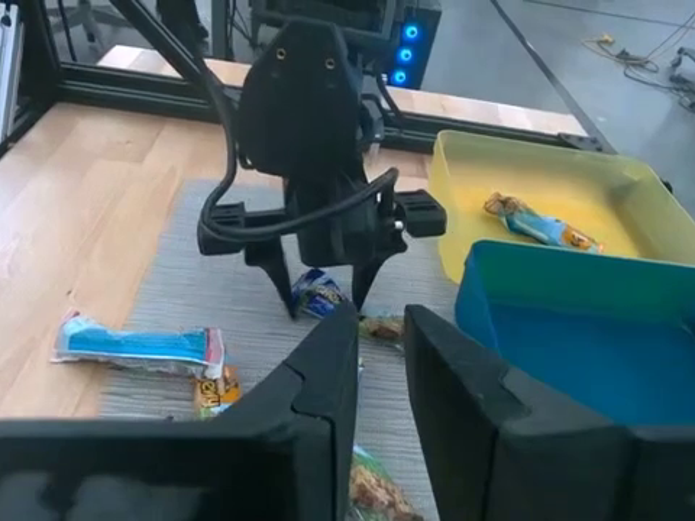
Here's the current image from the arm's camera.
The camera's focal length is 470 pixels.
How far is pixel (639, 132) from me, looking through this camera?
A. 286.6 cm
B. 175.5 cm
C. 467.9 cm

A. 286.6 cm

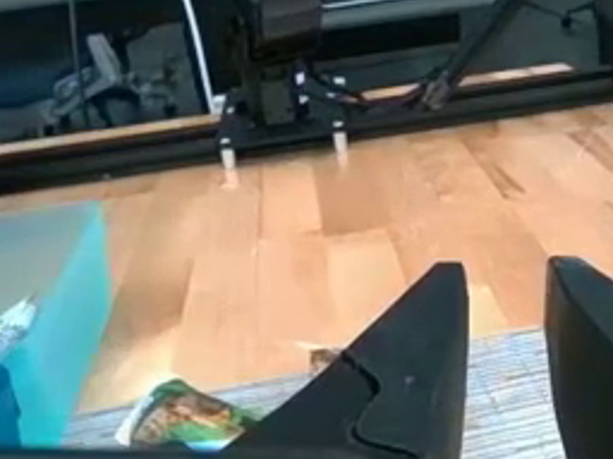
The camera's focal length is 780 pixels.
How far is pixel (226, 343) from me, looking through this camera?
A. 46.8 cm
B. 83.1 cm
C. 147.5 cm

A. 46.8 cm

